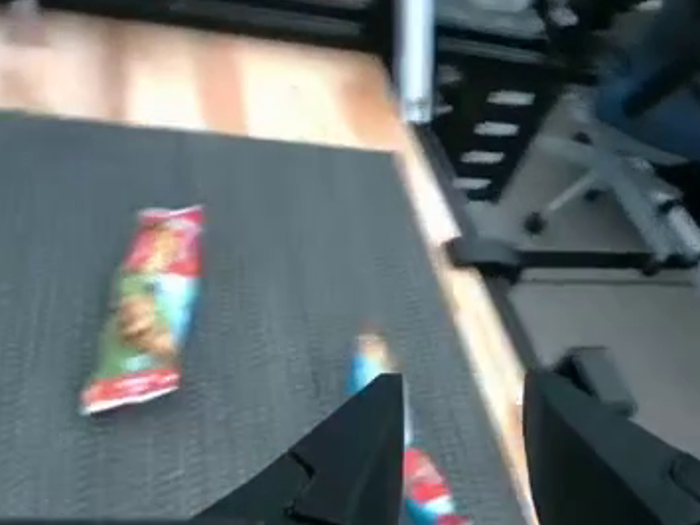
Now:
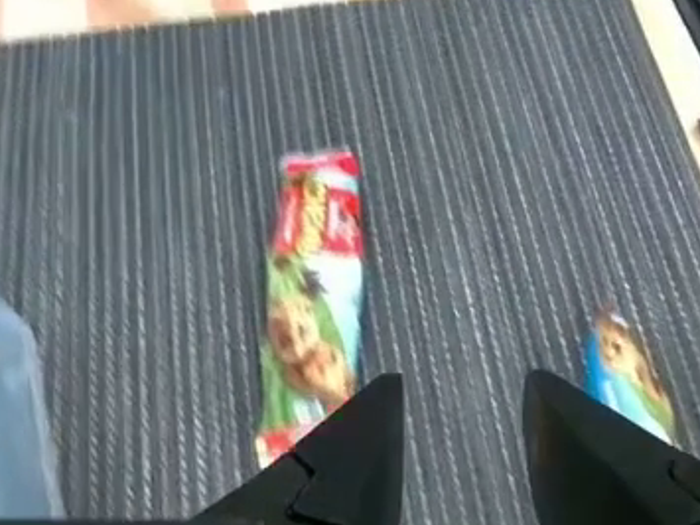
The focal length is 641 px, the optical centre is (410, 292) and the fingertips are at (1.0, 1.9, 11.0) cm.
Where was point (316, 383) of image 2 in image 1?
[149, 346]
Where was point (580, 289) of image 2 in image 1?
[355, 325]
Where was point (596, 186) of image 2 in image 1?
[371, 267]
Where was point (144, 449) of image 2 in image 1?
out of view
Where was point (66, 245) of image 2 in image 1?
out of view
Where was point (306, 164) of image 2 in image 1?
[160, 217]
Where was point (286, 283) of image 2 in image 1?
[134, 285]
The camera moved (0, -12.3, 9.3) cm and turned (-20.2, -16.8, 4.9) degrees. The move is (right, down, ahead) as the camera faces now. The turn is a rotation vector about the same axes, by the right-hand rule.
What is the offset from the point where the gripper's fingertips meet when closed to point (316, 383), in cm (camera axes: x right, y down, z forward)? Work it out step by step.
Match in image 1: (149, 346)
Lens distortion: small
Corrected for the turn = (149, 346) rotated by (20.2, 16.8, -4.9) degrees = (343, 132)
Disparity in y = 132 - 383 = -251 px
Pixels from centre = 132 - 292 = -160 px
Depth = (focal length · move down - pixels from centre · move ahead) / disparity = (641 · (-12.3) - (-160) · 9.3) / (-251) = (-7884.3 - (-1488)) / (-251) = -6396.3 / (-251) = 25.5 cm
Right of the camera = (x - centre x) · depth / focal length = (316 - 410) · 25.5 / 641 = -3.7 cm
Down from the camera = (y - centre y) · depth / focal length = (383 - 292) · 25.5 / 641 = 3.6 cm
From the fingertips = (right, down, depth) - fingertips = (-3.7, 3.6, 25.5) - (1.0, 1.9, 11.0) = (-4.7, 1.7, 14.5) cm
Between the fingers? no
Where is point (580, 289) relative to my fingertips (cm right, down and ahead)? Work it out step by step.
Match in image 1: (355, 325)
Lens distortion: small
Corrected for the turn = (355, 325) rotated by (20.2, 16.8, -4.9) degrees = (542, 86)
Disparity in y = 86 - 289 = -203 px
Pixels from centre = 86 - 292 = -206 px
Depth = (focal length · move down - pixels from centre · move ahead) / disparity = (641 · (-12.3) - (-206) · 9.3) / (-203) = (-7884.3 - (-1915.8)) / (-203) = -5968.5 / (-203) = 29.4 cm
Right of the camera = (x - centre x) · depth / focal length = (580 - 410) · 29.4 / 641 = 7.8 cm
Down from the camera = (y - centre y) · depth / focal length = (289 - 292) · 29.4 / 641 = -0.1 cm
From the fingertips = (right, down, depth) - fingertips = (7.8, -0.1, 29.4) - (1.0, 1.9, 11.0) = (6.8, -2.0, 18.4) cm
Between the fingers? no
